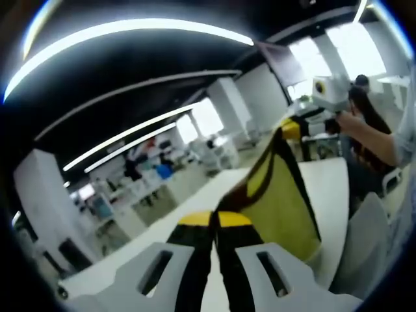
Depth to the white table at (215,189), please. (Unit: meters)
1.17 meters.
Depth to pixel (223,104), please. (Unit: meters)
4.59 meters.
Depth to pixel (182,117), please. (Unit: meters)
5.91 meters.
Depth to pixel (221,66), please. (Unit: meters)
3.85 meters.
